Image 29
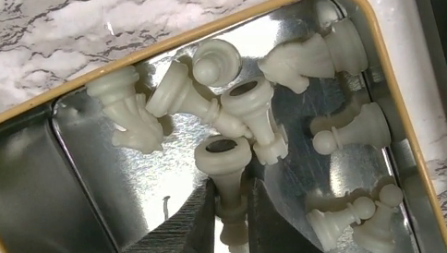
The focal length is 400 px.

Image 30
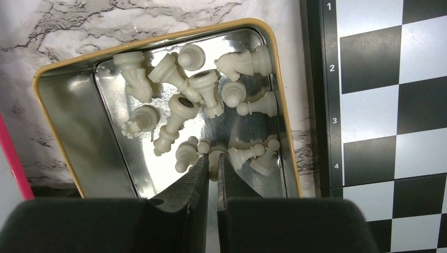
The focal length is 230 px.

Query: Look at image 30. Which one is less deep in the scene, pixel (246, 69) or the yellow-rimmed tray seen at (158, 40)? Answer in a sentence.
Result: From the camera's viewpoint, the closer of pixel (246, 69) and the yellow-rimmed tray seen at (158, 40) is the yellow-rimmed tray seen at (158, 40).
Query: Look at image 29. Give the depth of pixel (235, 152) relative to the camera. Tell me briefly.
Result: Pixel (235, 152) lies at roughly 13.7 cm from the camera.
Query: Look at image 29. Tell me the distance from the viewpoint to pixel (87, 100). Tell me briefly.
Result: From the lens, pixel (87, 100) is about 15.1 cm away.
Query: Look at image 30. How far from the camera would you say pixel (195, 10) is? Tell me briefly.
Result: Pixel (195, 10) appears at a camera distance of 13.7 cm.
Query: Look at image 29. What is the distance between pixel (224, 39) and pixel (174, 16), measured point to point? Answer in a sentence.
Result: The real-world distance between pixel (224, 39) and pixel (174, 16) is approximately 2.0 cm.
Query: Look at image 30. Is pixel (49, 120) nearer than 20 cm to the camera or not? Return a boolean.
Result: True
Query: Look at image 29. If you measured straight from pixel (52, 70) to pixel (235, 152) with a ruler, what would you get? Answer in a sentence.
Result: A string stretched from pixel (52, 70) to pixel (235, 152) would measure 7.5 cm.
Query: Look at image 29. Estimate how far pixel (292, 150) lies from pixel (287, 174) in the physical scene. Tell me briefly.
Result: Pixel (287, 174) and pixel (292, 150) are 0.9 cm apart.
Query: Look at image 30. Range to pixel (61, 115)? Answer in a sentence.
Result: From where the picture was taken, pixel (61, 115) is about 12.0 cm away.
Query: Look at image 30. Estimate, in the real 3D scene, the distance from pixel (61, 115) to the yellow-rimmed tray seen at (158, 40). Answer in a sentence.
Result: The distance separating pixel (61, 115) and the yellow-rimmed tray seen at (158, 40) is roughly 6.9 cm.
